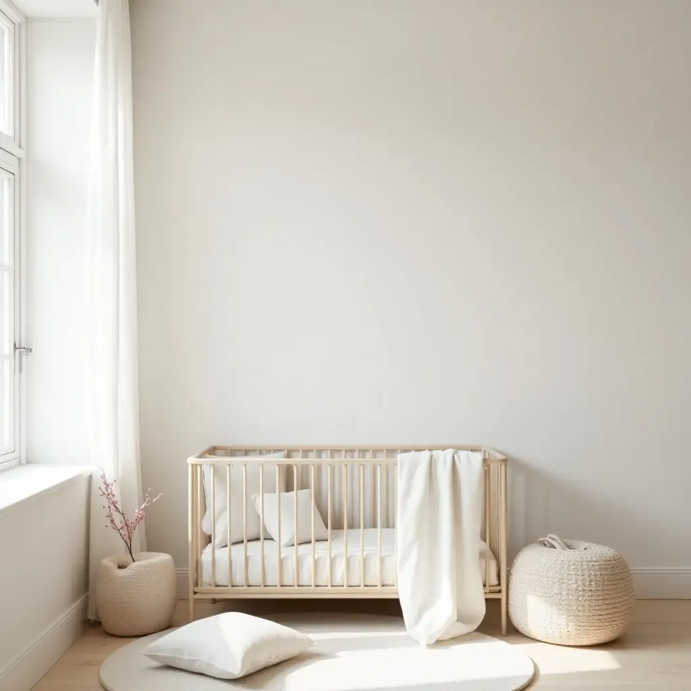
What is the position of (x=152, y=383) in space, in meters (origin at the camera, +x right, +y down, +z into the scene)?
(-0.87, 0.17, 3.42)

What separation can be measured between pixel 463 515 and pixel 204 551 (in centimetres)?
103

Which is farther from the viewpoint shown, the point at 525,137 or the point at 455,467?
the point at 525,137

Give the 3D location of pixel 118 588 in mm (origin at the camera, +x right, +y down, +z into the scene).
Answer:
(-855, 913, 2840)

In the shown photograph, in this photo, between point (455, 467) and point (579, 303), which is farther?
point (579, 303)

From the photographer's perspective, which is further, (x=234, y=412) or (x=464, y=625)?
(x=234, y=412)

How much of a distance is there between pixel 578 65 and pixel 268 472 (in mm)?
2290

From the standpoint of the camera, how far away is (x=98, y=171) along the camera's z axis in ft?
9.95

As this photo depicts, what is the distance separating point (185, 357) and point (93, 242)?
26.4 inches

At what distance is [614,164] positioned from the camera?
342cm

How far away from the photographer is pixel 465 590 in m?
2.85

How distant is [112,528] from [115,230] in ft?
3.96

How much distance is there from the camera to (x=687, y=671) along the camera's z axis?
8.38ft

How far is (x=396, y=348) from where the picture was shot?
342cm

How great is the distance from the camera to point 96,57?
9.96 ft

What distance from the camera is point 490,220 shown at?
341 cm

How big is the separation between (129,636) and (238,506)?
630 millimetres

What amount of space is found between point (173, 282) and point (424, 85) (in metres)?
1.45

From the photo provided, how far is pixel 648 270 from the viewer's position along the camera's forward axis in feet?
11.2

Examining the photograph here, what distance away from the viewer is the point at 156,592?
2883 millimetres

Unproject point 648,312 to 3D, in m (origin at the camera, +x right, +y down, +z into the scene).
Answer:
(1.37, -0.15, 3.42)
